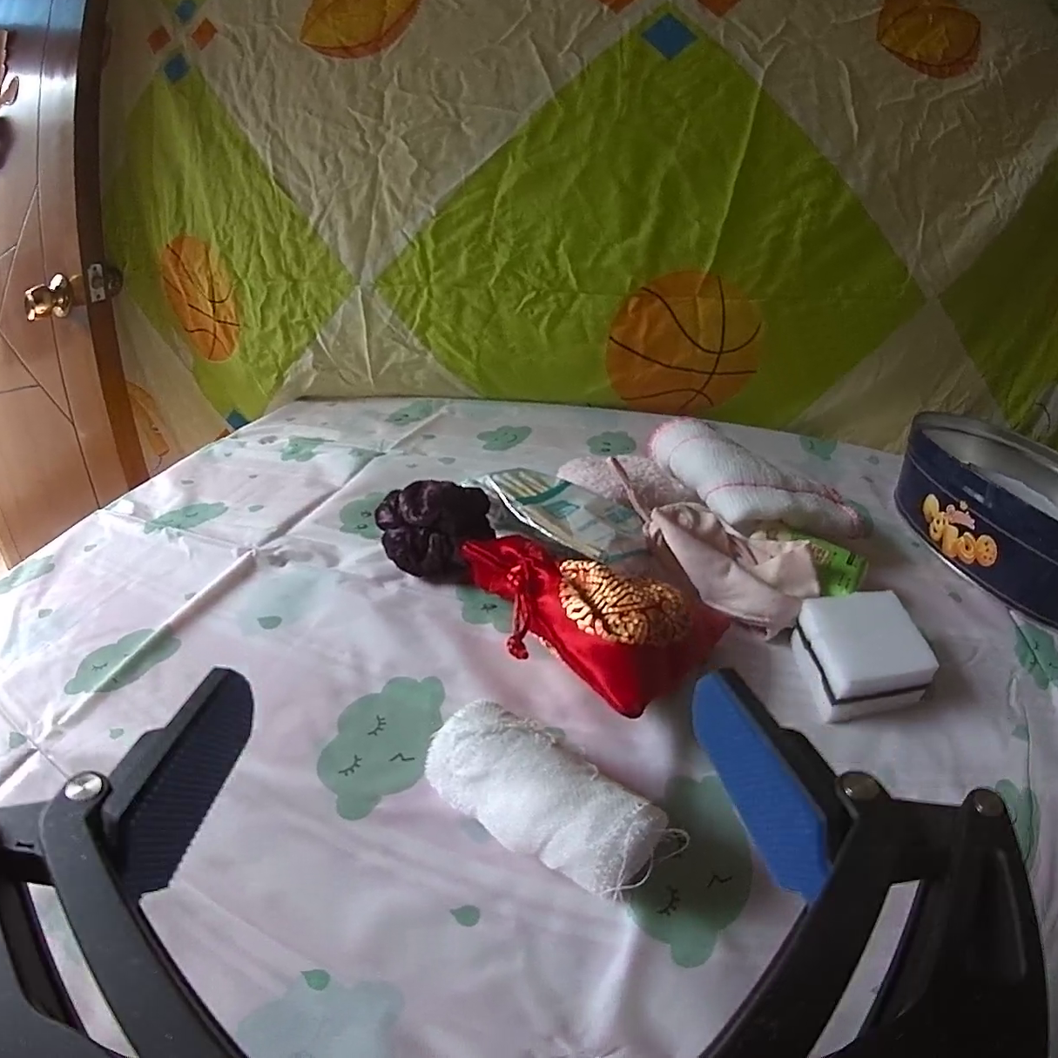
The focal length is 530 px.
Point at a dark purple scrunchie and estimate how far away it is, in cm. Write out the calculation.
Location: (431, 528)
Edges: (380, 531), (495, 531)
Size in pixels = 495 - 380 = 115 px
Actual size ≈ 6.1 cm
Distance = focal length × actual size / size in pixels = 530 × 6.1 / 115 = 28.1 cm
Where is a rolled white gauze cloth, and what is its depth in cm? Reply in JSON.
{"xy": [544, 798], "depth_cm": 13.7}
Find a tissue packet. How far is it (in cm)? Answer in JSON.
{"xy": [566, 510], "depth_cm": 26.9}
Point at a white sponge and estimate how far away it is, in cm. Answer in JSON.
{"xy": [866, 654], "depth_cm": 17.2}
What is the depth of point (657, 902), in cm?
12.4
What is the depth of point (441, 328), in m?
0.500
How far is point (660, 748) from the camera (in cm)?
17.8
